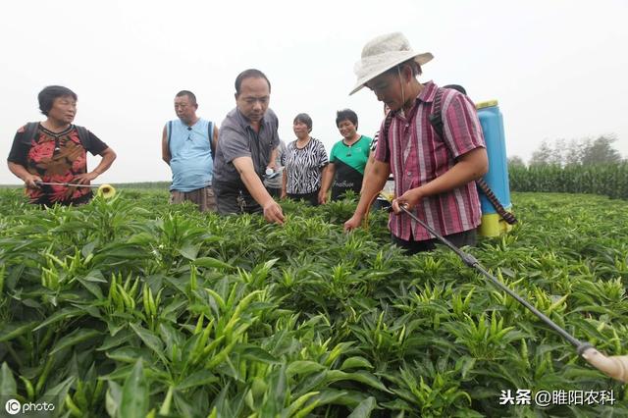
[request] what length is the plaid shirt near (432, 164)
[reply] 2.2 feet
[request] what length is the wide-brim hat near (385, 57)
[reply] 1.1 feet
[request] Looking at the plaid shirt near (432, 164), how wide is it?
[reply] 1.6 feet
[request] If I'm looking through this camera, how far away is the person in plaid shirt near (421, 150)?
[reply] 6.2 feet
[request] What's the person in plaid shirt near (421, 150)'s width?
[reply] 1.8 feet
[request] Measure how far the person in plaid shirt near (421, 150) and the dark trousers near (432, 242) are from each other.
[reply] 1.4 feet
